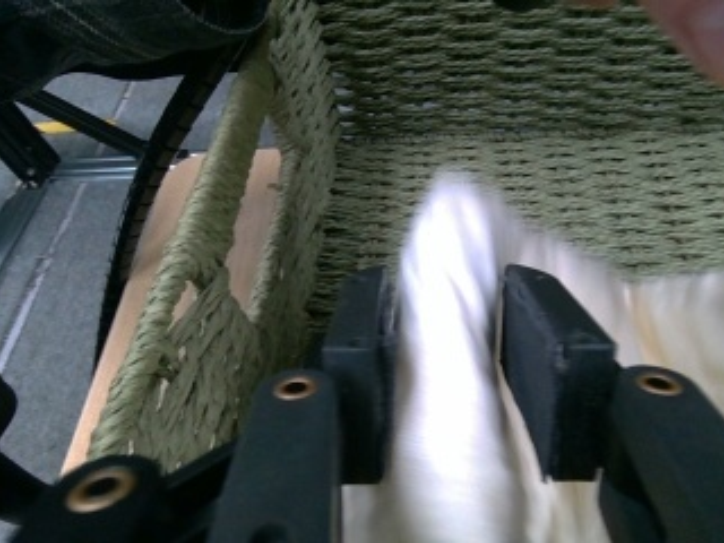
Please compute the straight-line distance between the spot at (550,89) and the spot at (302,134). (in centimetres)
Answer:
14.4 cm.
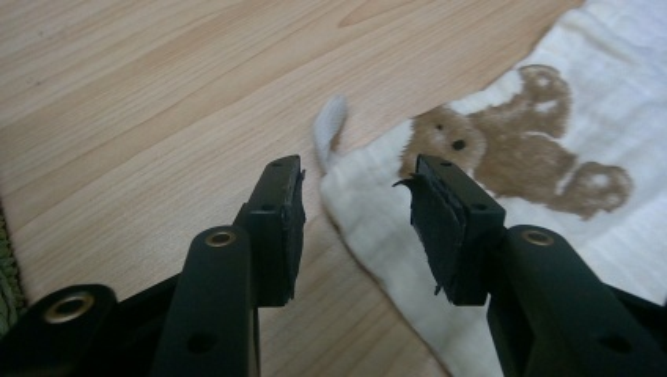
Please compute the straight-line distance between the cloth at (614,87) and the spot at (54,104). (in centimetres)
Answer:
23.6 cm.
